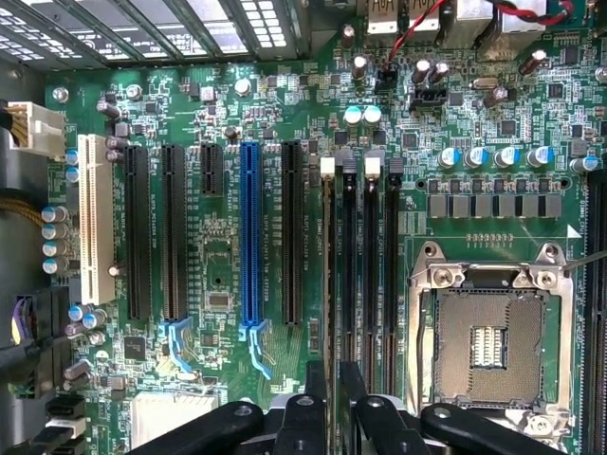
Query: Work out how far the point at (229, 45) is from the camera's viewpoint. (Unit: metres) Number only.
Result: 0.177
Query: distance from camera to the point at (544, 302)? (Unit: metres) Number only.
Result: 0.176
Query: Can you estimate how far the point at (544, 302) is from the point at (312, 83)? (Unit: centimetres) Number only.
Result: 15.5
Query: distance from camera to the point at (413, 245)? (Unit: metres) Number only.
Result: 0.185
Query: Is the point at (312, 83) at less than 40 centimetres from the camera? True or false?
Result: true
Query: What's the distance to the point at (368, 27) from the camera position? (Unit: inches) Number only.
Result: 6.6
